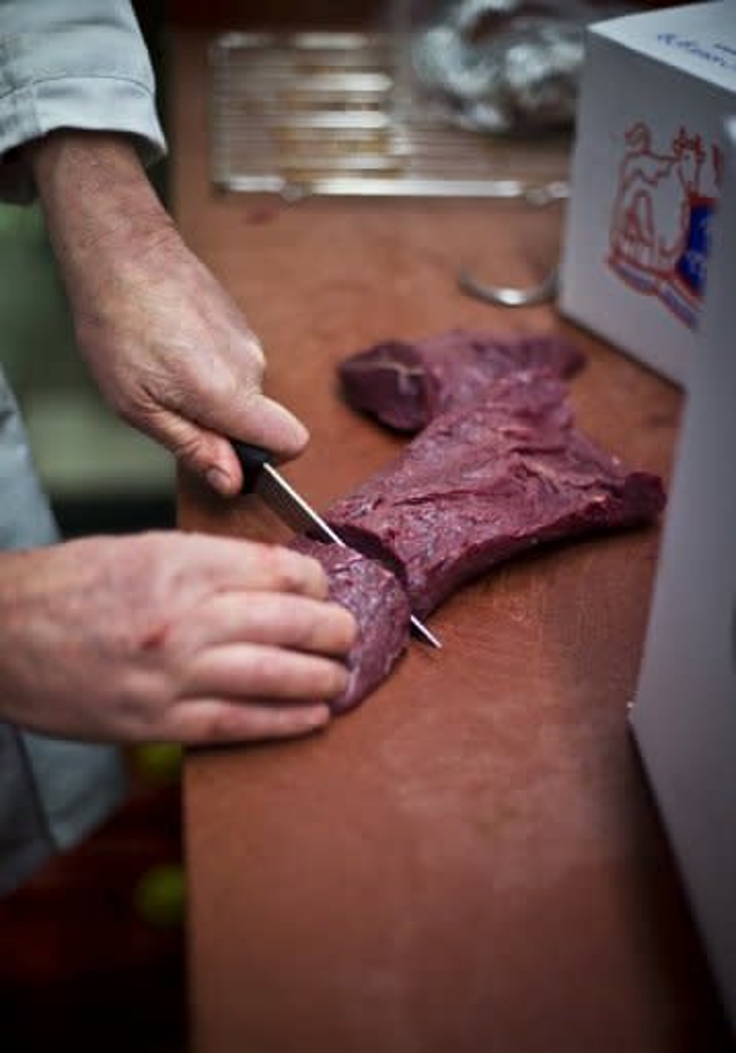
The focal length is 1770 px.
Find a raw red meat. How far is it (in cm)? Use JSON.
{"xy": [492, 490], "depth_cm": 88.5}
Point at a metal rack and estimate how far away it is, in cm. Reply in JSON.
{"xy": [354, 124], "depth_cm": 123.7}
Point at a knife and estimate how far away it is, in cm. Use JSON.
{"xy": [295, 506], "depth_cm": 87.9}
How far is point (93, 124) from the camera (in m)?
0.943
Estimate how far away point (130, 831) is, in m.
1.253
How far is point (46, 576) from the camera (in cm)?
76.6
